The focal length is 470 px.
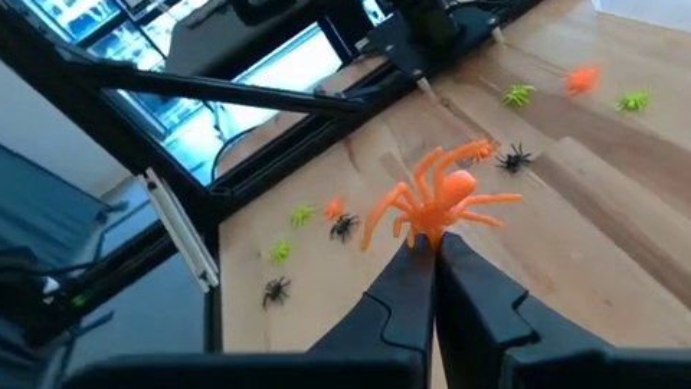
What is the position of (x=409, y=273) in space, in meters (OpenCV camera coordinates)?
(0.011, 0.014, 0.082)

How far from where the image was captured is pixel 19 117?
2969mm

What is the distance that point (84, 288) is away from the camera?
633 millimetres

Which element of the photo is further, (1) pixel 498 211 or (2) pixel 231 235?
(2) pixel 231 235

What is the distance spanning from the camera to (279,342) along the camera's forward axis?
1.343 ft

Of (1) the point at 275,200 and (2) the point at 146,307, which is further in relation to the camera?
(2) the point at 146,307

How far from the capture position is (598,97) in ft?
1.276

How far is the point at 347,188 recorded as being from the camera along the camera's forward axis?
50.6cm

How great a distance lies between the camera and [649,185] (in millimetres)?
308

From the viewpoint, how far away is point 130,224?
290.4cm

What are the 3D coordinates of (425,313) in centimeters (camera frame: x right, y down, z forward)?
(1.2, 1.7, 6.8)

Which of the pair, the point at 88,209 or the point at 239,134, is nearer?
the point at 239,134

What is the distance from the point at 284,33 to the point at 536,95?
2.072ft

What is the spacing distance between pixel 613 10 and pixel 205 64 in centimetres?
75.1

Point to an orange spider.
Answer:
(435, 205)

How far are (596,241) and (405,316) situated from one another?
11.32 inches

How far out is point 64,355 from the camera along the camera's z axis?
7.859 feet

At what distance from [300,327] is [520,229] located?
0.660 feet
